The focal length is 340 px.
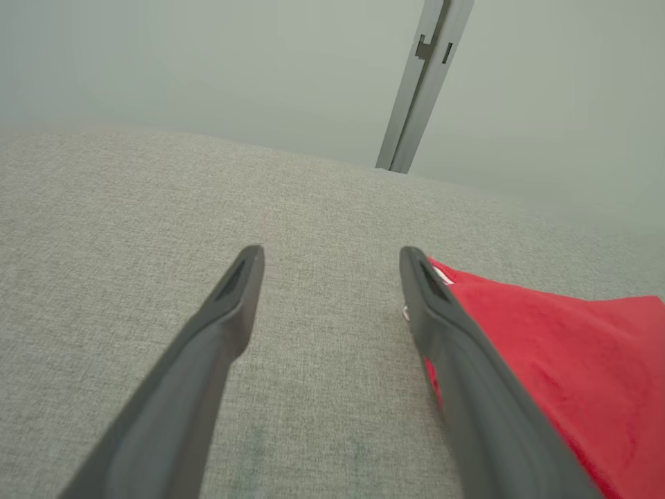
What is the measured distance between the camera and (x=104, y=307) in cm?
18.5

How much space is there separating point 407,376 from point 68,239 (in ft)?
0.771

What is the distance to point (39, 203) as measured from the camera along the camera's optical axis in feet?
0.781

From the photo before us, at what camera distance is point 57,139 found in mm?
320

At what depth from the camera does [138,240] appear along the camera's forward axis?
228 mm

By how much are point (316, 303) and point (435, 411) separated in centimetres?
9.1

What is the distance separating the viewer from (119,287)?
19.6 centimetres

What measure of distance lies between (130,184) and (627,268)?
1.580ft

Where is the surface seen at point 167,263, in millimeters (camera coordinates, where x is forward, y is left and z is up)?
(218, 108, -9)

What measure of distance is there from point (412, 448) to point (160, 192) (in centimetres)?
25.9

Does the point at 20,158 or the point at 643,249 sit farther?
the point at 643,249

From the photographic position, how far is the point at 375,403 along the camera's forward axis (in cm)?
17.9

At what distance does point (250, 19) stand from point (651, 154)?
0.876 metres

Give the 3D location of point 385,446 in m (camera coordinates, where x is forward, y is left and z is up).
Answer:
(0.165, -0.026, -0.096)

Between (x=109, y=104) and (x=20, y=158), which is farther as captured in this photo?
(x=109, y=104)

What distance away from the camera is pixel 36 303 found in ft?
0.584

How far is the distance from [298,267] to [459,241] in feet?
0.514

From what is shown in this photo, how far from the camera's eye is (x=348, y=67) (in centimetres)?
60.6

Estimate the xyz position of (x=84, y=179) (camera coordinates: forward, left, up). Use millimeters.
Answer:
(271, 209, 59)

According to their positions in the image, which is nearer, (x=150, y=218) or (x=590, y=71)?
(x=150, y=218)

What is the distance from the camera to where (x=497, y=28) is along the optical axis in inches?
22.65

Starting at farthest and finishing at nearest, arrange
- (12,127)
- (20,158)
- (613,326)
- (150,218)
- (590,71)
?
(590,71) > (12,127) > (20,158) > (150,218) > (613,326)

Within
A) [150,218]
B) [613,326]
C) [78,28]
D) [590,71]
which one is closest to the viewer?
[613,326]
